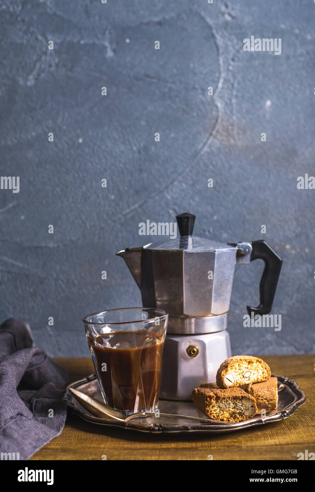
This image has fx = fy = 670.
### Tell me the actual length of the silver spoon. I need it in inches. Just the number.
5.3

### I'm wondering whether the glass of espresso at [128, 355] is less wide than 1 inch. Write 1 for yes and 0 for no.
0

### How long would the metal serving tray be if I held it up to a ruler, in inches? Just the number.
7.8

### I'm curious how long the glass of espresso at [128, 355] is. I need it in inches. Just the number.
3.6

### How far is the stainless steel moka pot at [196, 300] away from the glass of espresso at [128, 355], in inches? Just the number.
3.6

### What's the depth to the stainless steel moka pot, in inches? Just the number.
24.6

